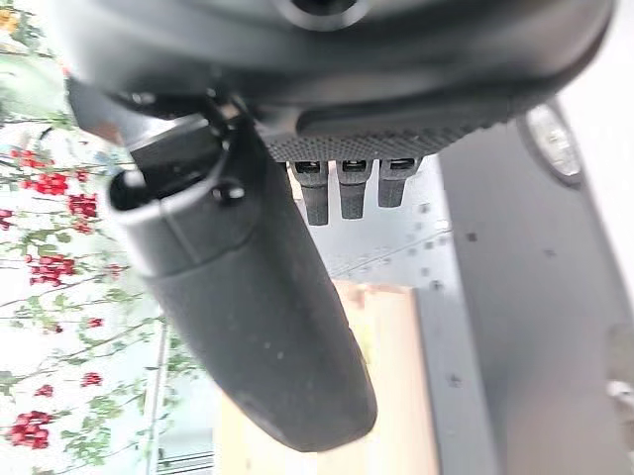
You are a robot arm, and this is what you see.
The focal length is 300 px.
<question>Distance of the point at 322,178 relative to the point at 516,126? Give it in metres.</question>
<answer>0.514</answer>
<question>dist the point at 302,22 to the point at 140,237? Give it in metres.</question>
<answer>0.043</answer>
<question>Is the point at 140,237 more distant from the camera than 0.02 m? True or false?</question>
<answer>True.</answer>
